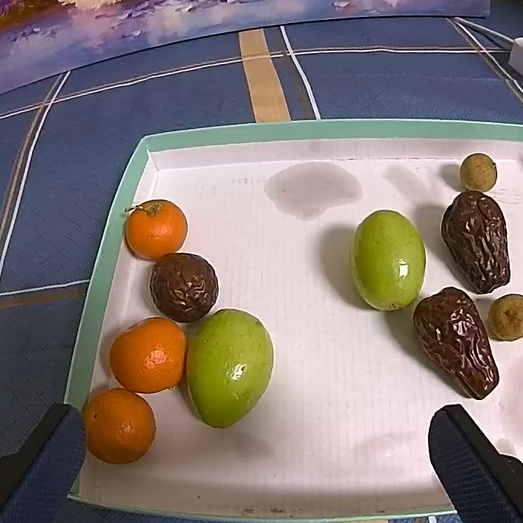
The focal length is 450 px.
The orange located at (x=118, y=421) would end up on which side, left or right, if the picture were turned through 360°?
Left
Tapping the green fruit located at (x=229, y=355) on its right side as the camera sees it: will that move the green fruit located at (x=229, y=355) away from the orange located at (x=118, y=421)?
No
